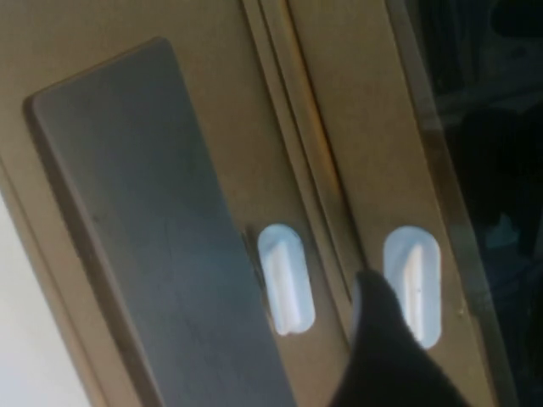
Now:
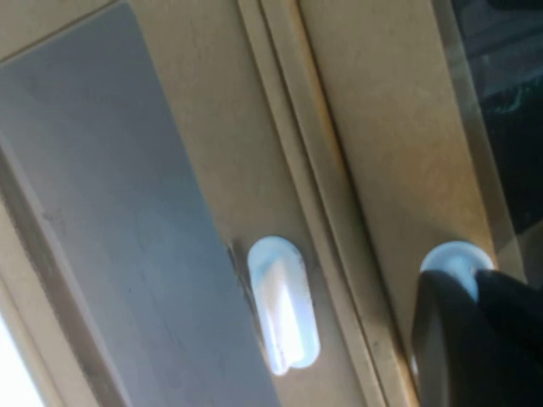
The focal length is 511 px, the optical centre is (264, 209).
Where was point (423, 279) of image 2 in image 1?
on the gripper
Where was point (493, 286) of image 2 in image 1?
on the gripper
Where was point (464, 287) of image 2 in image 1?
on the gripper
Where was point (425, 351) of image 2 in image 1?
on the gripper
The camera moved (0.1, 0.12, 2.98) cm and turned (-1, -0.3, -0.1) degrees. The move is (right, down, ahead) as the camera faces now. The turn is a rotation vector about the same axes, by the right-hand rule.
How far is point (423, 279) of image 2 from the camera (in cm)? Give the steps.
In image 1: it moves with the camera, so can't triangulate
Estimated depth: about 11.0 cm
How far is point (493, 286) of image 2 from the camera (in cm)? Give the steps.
In image 1: it moves with the camera, so can't triangulate
Estimated depth: about 9.8 cm
